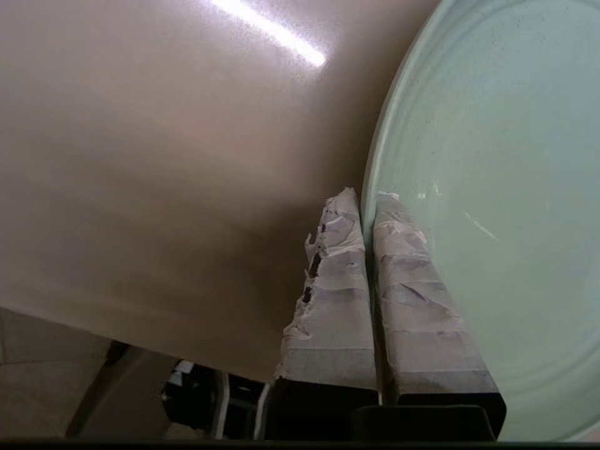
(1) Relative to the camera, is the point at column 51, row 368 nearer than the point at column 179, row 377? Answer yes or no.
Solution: No
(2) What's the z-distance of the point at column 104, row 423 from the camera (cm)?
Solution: About 86.8 cm
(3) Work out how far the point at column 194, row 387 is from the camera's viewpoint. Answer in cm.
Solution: About 100.1 cm
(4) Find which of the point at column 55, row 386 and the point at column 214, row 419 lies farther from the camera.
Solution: The point at column 55, row 386
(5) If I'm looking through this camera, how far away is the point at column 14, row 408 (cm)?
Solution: About 107.7 cm
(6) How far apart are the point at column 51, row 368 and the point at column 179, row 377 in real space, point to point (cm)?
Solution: About 39.9 cm
